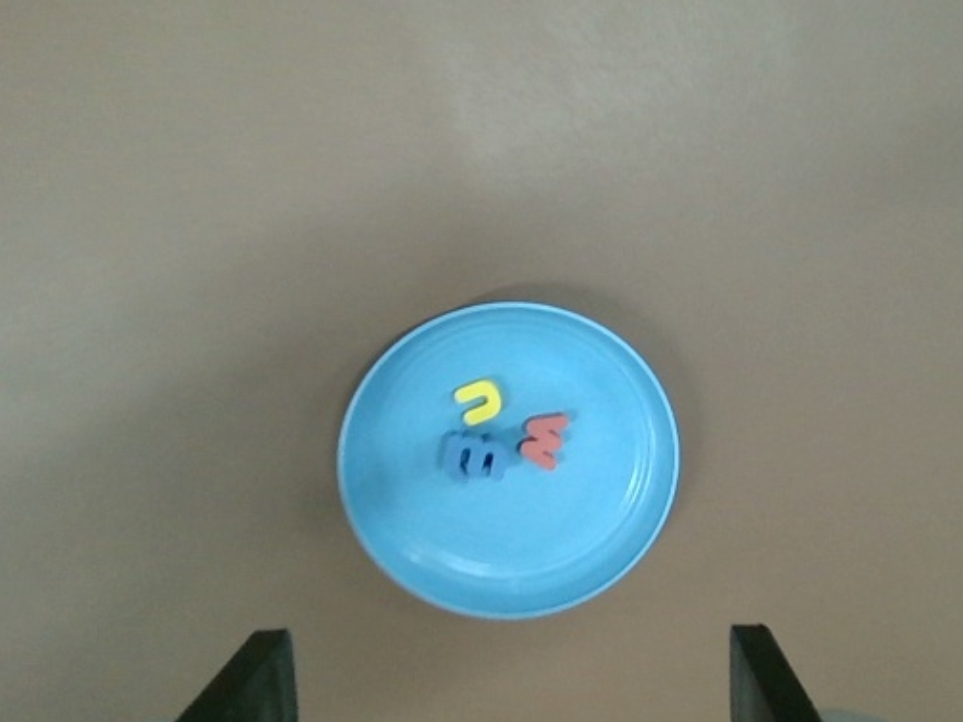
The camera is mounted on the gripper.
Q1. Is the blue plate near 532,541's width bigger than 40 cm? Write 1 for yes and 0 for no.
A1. 0

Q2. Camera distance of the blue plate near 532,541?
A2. 463 mm

